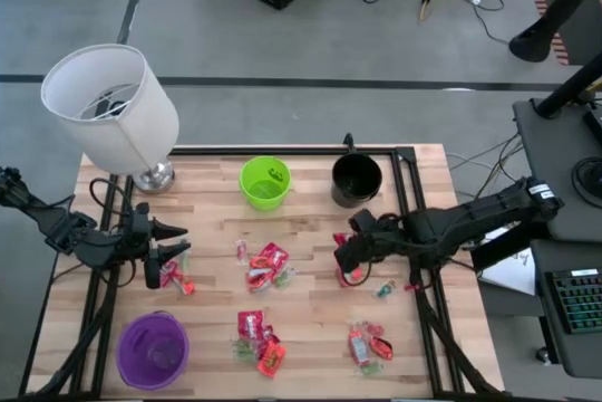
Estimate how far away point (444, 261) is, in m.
0.90
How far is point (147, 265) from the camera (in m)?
0.68
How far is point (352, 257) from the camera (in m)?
0.81
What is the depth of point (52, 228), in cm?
67.6
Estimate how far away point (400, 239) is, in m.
0.72
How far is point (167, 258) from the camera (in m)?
0.74
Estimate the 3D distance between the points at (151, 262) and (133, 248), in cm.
4.8
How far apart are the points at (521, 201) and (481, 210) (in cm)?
7.1
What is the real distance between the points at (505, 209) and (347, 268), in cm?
32.8
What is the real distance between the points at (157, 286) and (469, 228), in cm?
71.5
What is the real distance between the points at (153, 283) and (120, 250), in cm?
8.9
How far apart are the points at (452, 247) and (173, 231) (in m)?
0.67
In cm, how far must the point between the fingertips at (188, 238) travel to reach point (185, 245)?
2.4
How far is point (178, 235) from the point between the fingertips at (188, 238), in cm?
2.6
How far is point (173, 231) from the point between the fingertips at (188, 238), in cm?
3.6
